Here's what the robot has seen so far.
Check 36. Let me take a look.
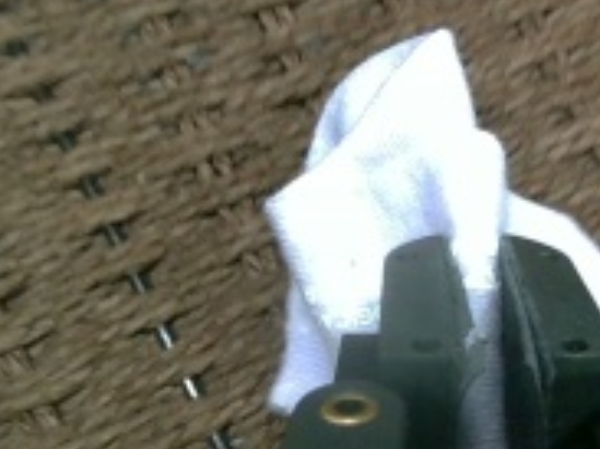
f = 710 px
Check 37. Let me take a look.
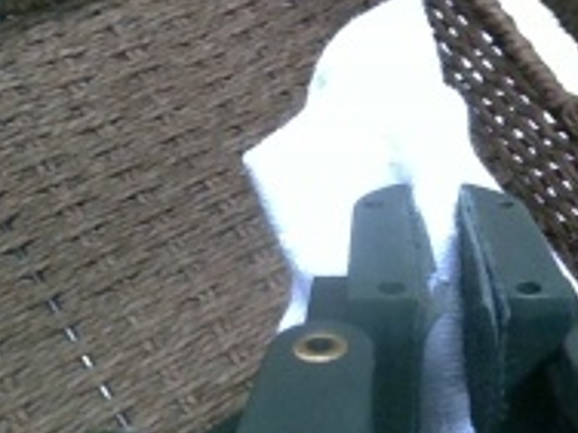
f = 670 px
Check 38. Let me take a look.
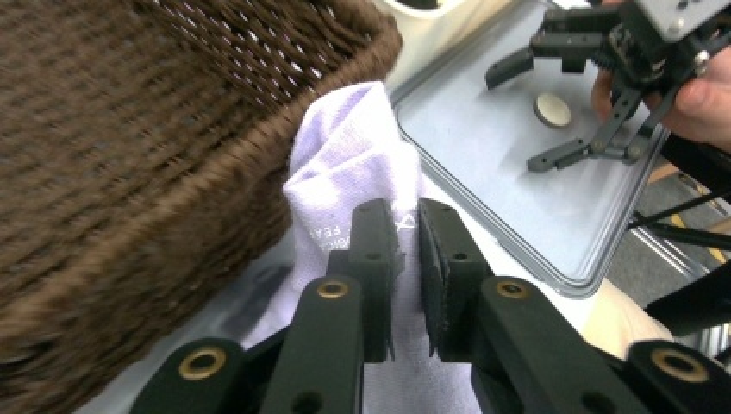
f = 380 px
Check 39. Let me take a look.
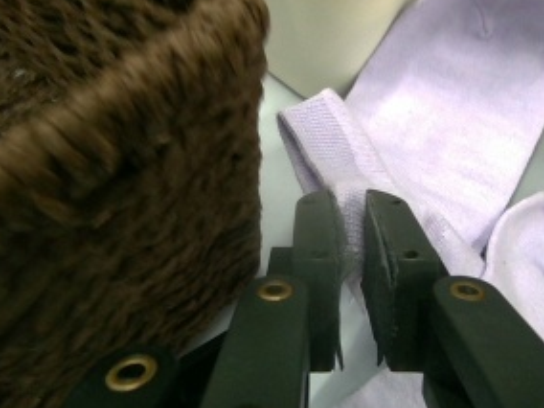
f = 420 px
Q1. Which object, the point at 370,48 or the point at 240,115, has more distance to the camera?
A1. My answer is the point at 370,48.

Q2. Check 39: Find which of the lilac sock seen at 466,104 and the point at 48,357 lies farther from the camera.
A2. Looks like the lilac sock seen at 466,104.

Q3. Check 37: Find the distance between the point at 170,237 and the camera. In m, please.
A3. It's roughly 0.269 m from the lens.

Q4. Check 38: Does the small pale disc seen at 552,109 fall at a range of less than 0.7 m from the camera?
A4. yep

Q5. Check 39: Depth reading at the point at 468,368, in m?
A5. Its depth is about 0.054 m.

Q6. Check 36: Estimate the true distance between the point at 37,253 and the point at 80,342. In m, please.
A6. Around 0.020 m, point to point.

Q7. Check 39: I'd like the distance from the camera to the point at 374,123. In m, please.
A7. The camera is 0.176 m from the point at 374,123.

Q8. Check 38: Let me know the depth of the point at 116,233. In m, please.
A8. About 0.088 m from the camera.

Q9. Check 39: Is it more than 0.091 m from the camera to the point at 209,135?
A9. nope

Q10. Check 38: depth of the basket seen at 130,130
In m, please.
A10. It's roughly 0.214 m from the lens.

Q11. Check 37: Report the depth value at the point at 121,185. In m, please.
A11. About 0.273 m from the camera.

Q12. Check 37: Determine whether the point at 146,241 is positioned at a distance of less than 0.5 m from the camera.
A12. yep

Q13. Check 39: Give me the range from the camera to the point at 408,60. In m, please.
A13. 0.172 m, roughly.

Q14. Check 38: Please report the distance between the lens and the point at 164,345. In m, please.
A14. Estimated at 0.178 m.

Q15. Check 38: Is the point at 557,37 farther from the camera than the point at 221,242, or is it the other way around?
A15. The point at 557,37 is farther.

